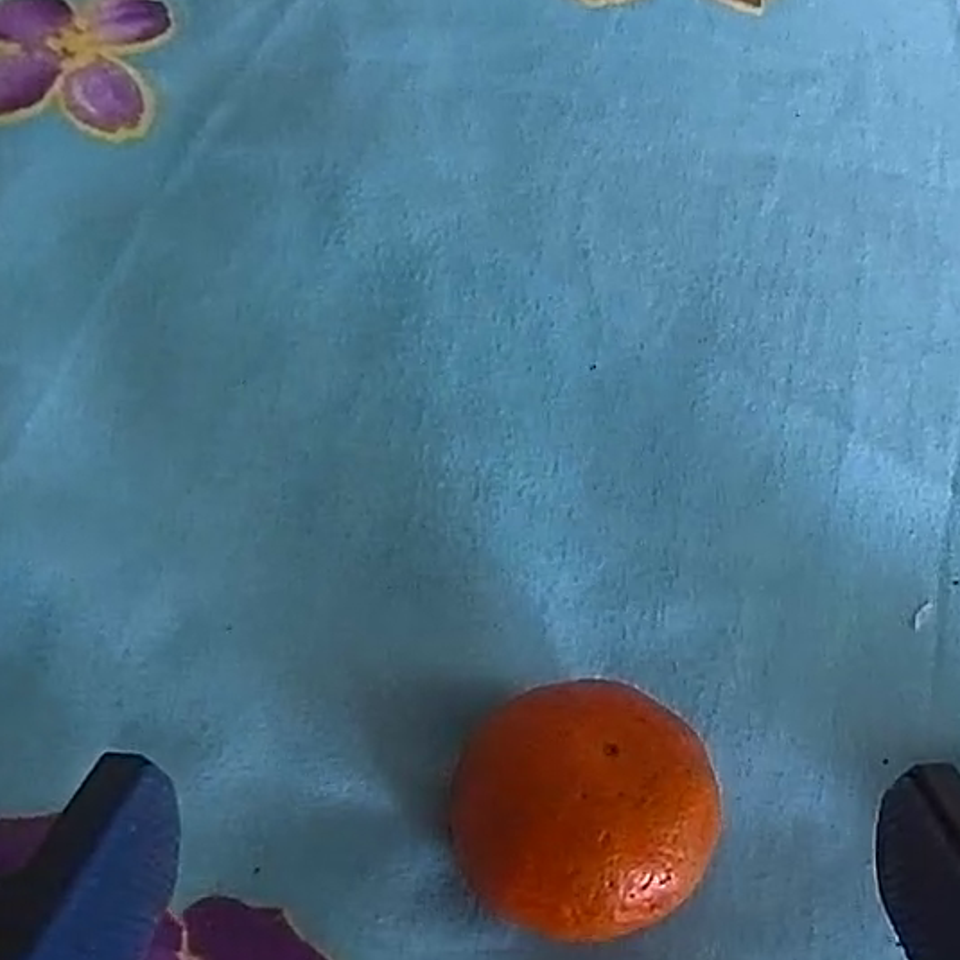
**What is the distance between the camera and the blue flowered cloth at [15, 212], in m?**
Around 0.159 meters.

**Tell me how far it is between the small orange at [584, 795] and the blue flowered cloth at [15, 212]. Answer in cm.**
It comes to 12.3 centimeters.

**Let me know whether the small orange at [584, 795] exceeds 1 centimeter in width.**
yes

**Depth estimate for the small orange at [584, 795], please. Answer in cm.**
The camera is 12.8 centimeters from the small orange at [584, 795].

